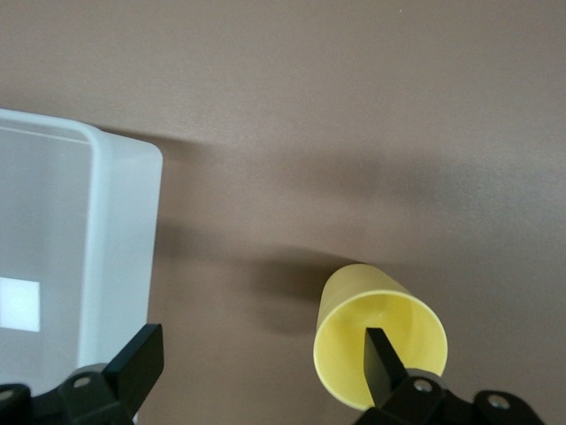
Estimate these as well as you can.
Laterally, the bright yellow round cup near x=413, y=329 lies away from the gripper tips by 9.9 cm right.
In the gripper's forward direction, the gap from the tips to the bright yellow round cup near x=413, y=329 measures 7.3 cm.
